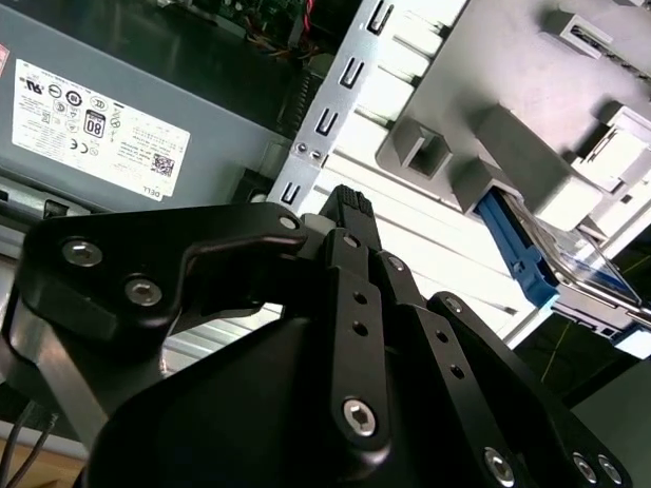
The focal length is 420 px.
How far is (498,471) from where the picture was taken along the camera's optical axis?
0.07 m

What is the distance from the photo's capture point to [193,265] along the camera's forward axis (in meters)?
0.09

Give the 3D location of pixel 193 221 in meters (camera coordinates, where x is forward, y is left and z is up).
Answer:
(0.095, 0.030, 0.005)

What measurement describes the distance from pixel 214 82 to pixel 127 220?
0.477 feet

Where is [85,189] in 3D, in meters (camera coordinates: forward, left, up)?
(0.211, 0.122, 0.028)

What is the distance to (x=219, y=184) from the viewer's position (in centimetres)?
20.9

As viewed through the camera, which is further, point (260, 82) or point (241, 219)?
point (260, 82)

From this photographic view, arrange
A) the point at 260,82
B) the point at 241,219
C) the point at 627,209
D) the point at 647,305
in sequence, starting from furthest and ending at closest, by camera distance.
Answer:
the point at 627,209, the point at 647,305, the point at 260,82, the point at 241,219

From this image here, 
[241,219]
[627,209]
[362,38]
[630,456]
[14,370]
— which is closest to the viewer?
[14,370]

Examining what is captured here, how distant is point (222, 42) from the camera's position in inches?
10.70

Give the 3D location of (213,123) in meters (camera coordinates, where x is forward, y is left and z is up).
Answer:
(0.192, 0.052, 0.056)

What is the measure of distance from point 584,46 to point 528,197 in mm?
134

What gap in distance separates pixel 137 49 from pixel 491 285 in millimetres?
391

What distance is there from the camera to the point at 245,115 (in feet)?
0.63

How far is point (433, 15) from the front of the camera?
0.30 m

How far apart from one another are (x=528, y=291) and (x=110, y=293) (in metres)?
0.24

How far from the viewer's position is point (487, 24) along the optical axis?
0.996ft

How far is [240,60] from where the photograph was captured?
258 millimetres

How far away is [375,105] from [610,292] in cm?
21.7

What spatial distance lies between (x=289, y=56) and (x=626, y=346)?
302 millimetres

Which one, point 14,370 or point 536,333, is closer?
point 14,370

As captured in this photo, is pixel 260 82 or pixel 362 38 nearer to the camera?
pixel 362 38

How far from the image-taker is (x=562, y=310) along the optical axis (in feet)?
0.85
